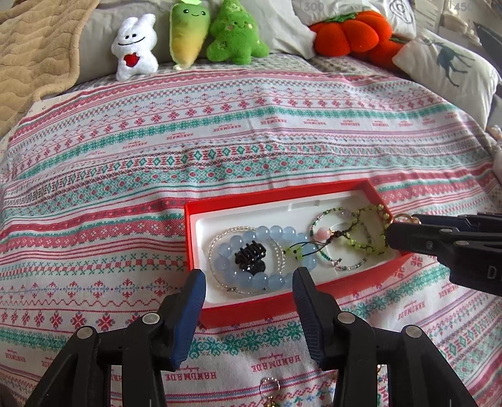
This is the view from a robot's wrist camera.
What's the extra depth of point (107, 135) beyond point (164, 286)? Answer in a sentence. The camera's distance to point (107, 135) is greater than its distance to point (164, 286) by 13.0cm.
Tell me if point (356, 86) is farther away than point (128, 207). yes
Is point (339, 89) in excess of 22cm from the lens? yes
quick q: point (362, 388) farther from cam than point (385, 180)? no
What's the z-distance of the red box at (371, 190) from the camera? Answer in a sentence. The distance between the lens and the red box at (371, 190) is 21.0cm.
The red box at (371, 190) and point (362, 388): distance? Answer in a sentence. Between the red box at (371, 190) and point (362, 388), the distance is 20.3cm.
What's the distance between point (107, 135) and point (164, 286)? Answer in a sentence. The distance of point (107, 135) from point (164, 286) is about 28.2cm.
